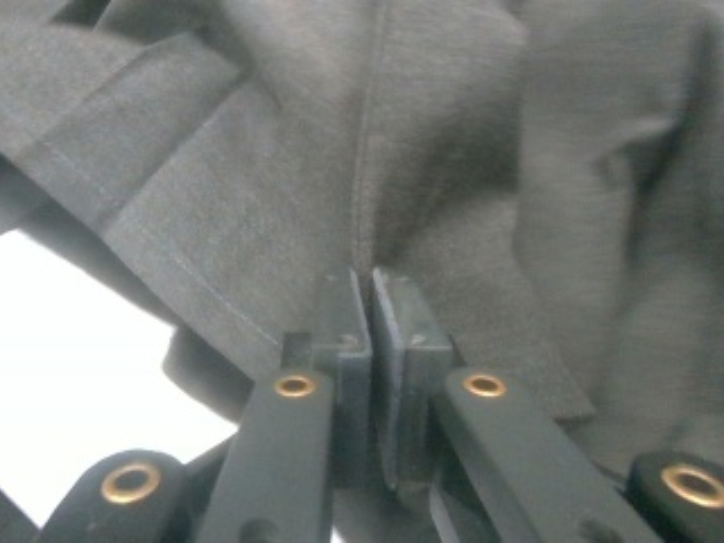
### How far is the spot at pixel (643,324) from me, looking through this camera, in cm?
15.5

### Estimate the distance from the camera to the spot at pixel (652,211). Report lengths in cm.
17.1

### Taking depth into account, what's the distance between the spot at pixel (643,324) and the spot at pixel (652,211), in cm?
4.0

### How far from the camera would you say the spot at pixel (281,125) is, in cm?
17.4

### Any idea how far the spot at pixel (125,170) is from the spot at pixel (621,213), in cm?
16.6

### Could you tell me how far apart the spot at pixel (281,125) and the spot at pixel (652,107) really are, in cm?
12.4

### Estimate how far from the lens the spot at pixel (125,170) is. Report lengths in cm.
16.2

